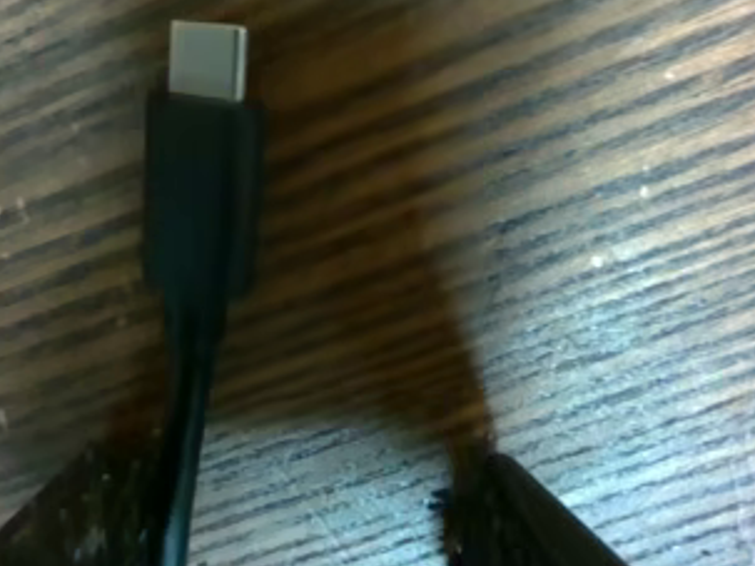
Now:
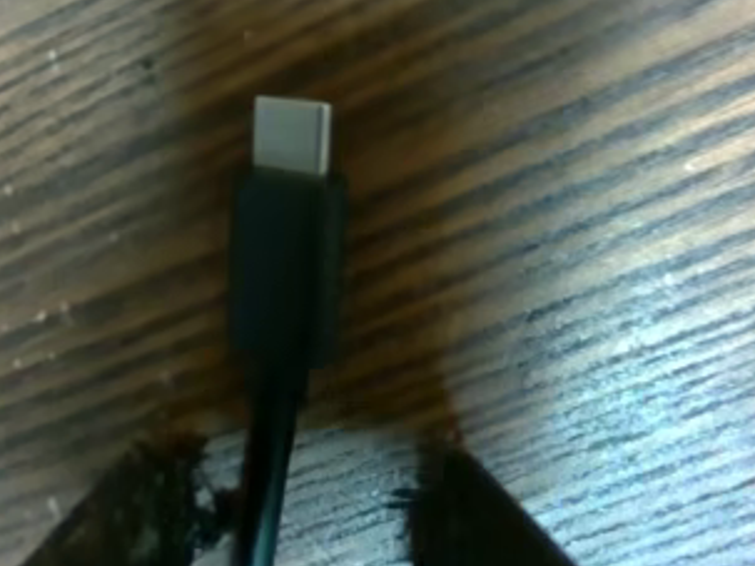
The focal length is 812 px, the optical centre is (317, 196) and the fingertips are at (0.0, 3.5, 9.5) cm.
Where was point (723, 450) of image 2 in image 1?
[691, 372]
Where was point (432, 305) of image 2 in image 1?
[405, 210]
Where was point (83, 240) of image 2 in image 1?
[44, 130]
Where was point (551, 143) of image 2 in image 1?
[534, 43]
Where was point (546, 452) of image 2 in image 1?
[515, 371]
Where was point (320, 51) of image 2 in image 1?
out of view
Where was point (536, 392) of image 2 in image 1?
[507, 307]
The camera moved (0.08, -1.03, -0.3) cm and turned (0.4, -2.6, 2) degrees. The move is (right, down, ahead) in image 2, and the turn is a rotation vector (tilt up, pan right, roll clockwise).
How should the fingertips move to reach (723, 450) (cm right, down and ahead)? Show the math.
Match in image 1: (691, 372)
Lens distortion: small
With the camera's turn undone = (691, 372) rotated by (-0.4, 2.6, -2) degrees = (743, 368)
Parallax in y = 368 - 450 = -82 px
Pixels from centre = 368 - 196 = 172 px
Depth = (focal length * move down - pixels from centre * move ahead) / parallax = (812 * (-1.03) - 172 * (-0.3)) / (-82) = (-836.36 - (-51.6)) / (-82) = -784.76 / (-82) = 9.6 cm
Right of the camera = (x - centre x) * depth / focal length = (723 - 317) * 9.6 / 812 = 4.8 cm
Down from the camera = (y - centre y) * depth / focal length = (450 - 196) * 9.6 / 812 = 3.0 cm
From the fingertips = (right, down, depth) - fingertips = (4.8, 3.0, 9.6) - (0.0, 3.5, 9.5) = (4.8, -0.5, 0.1) cm
Between the fingers? maybe
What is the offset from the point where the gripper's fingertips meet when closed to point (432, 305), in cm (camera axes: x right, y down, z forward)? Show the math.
Match in image 1: (405, 210)
Lens distortion: small
With the camera's turn undone = (405, 210) rotated by (-0.4, 2.6, -2) degrees = (443, 212)
Parallax in y = 212 - 305 = -93 px
Pixels from centre = 212 - 196 = 16 px
Depth = (focal length * move down - pixels from centre * move ahead) / parallax = (812 * (-1.03) - 16 * (-0.3)) / (-93) = (-836.36 - (-4.8)) / (-93) = -831.56 / (-93) = 8.9 cm
Right of the camera = (x - centre x) * depth / focal length = (432 - 317) * 8.9 / 812 = 1.3 cm
Down from the camera = (y - centre y) * depth / focal length = (305 - 196) * 8.9 / 812 = 1.2 cm
From the fingertips = (right, down, depth) - fingertips = (1.3, 1.2, 8.9) - (0.0, 3.5, 9.5) = (1.3, -2.3, -0.6) cm
Between the fingers? no
